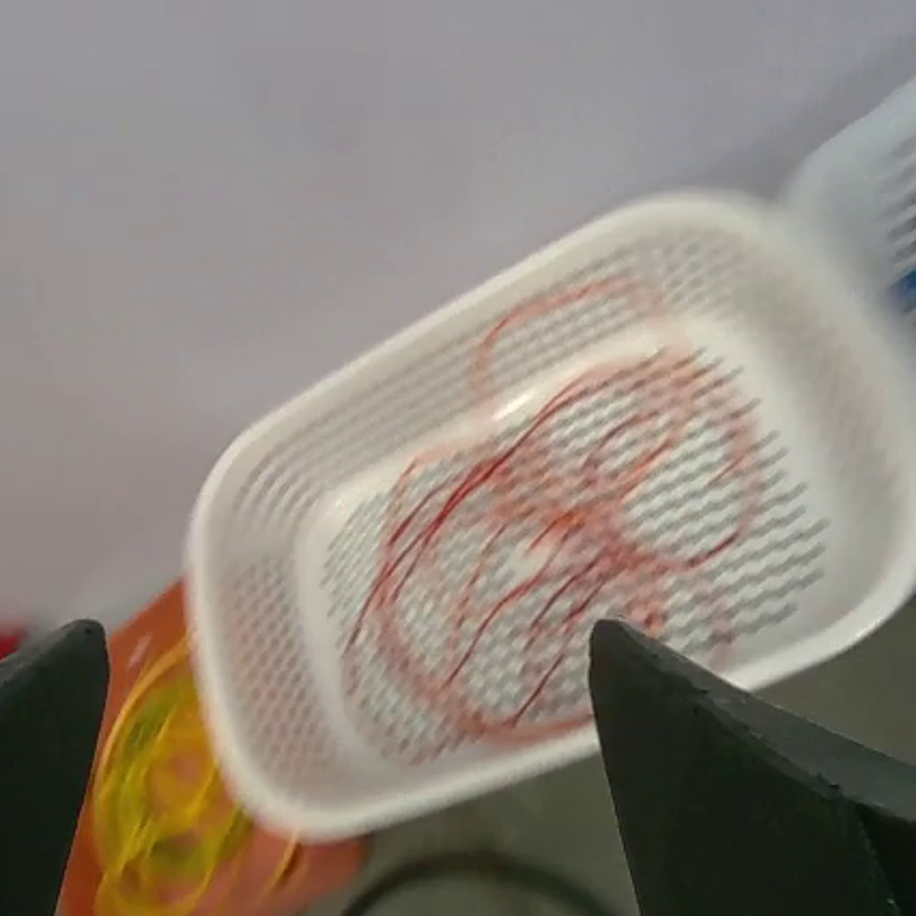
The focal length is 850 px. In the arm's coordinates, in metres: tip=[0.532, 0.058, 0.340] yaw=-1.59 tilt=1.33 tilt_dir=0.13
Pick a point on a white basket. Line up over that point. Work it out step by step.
White basket: pixel (330, 762)
Going straight down, the gripper lands at: (704, 797)
Gap right in the image ≈ -0.199 m
Gap up in the image ≈ 0.028 m
Image right, in the arm's axes = (cos(yaw), sin(yaw)) = (cos(-1.59), sin(-1.59)) = (-0.019, -1.000)
Image up, in the arm's axes = (-sin(yaw), cos(yaw)) = (1.000, -0.019)
Move = gap right × image right + gap up × image up = -0.199 × (-0.019, -1.000) + 0.028 × (1.000, -0.019) = (0.032, 0.198) m
Goal = tip + move = (0.532, 0.058) + (0.032, 0.198) = (0.564, 0.256) m
Length of the move = √(0.032² + 0.198²) = 0.201 m
Already lined up (within 0.02 m)? 0.201 ≥ 0.02, so no
